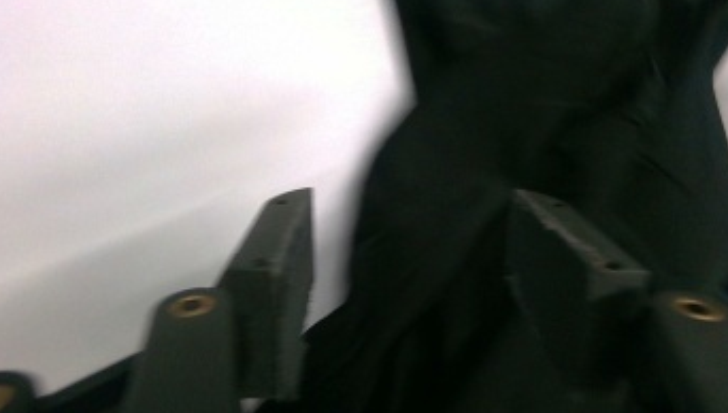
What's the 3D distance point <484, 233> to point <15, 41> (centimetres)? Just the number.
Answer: 20.1
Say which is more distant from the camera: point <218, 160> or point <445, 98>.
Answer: point <445, 98>
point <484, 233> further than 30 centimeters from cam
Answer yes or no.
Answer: No
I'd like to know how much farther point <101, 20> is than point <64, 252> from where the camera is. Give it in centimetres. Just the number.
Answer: 3.7
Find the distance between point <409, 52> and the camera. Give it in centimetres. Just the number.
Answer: 25.2
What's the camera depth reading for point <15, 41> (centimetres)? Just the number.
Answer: 17.0
